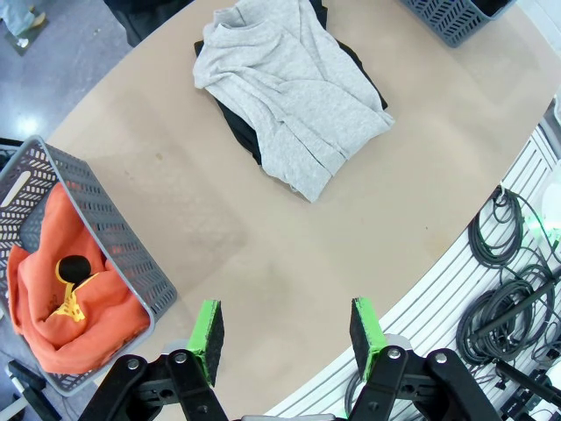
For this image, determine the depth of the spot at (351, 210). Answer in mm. 452 mm
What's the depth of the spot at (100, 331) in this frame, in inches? 12.6 in
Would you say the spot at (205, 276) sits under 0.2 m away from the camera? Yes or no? no
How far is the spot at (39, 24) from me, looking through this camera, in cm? 132.4 cm
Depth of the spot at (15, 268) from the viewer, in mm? 311 mm
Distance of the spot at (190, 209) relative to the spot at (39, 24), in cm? 202.2 cm
